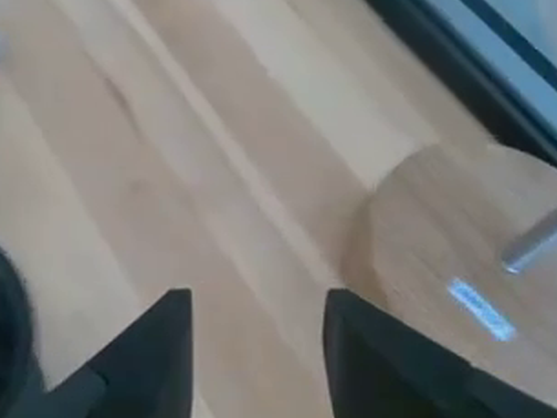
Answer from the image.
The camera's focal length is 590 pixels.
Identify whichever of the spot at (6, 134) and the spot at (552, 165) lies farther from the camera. the spot at (552, 165)
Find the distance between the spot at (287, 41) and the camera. About 0.397 m.
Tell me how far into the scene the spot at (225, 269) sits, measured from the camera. 0.301 m from the camera.
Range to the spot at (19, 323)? Close to 0.164 m.
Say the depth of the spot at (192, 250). 0.301 m or so.
